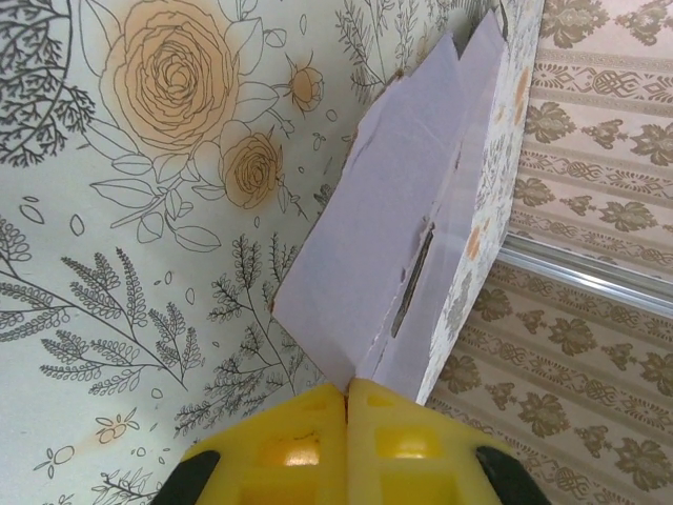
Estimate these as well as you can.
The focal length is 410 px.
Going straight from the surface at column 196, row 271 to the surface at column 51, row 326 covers 4.5 centimetres.
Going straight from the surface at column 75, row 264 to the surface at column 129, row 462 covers 8.2 centimetres.
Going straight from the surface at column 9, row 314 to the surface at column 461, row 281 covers 49.6 centimetres.
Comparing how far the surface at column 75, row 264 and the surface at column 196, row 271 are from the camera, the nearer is the surface at column 75, row 264.
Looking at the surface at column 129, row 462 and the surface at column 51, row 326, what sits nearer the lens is the surface at column 51, row 326.
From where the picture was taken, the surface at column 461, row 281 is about 53.1 centimetres away.
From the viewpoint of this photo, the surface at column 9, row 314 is 9.5 centimetres away.
